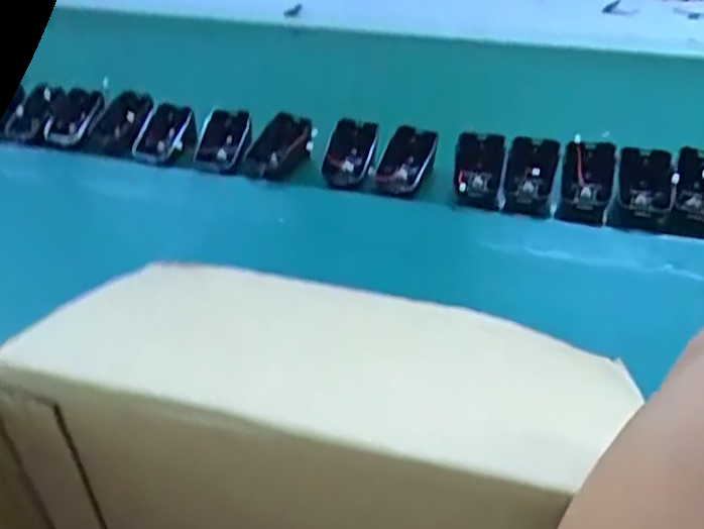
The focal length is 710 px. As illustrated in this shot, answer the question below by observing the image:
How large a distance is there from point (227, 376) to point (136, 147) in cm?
31.3

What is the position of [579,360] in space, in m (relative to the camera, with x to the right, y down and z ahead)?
(0.147, 0.062, 0.456)

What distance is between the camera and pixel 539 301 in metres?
0.643

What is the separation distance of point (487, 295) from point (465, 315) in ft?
0.709

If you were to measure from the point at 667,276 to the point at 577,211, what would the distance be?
0.089 m

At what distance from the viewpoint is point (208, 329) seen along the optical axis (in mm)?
519

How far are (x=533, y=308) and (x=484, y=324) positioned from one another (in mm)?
198

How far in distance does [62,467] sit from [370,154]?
1.317ft

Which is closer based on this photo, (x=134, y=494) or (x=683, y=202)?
(x=134, y=494)

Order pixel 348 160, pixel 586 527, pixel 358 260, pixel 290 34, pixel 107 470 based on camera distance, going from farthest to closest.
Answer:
pixel 290 34 → pixel 358 260 → pixel 348 160 → pixel 107 470 → pixel 586 527

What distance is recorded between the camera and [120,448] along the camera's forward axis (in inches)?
15.10

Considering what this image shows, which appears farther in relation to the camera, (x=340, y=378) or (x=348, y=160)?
(x=348, y=160)

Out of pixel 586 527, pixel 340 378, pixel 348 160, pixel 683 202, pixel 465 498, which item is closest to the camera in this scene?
pixel 586 527

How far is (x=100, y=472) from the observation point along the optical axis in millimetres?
405

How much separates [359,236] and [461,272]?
11.4cm

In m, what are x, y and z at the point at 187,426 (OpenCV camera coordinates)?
(-0.083, 0.082, 0.357)

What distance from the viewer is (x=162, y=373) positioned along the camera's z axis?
1.753ft

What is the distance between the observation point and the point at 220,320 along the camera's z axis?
51.5 centimetres

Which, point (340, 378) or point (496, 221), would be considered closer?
point (340, 378)

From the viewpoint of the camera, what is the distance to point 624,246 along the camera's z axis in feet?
1.867

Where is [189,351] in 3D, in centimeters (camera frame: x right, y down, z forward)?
(-12.2, 6.5, 52.6)

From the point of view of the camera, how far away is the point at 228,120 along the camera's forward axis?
719mm

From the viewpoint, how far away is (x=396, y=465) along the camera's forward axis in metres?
0.332
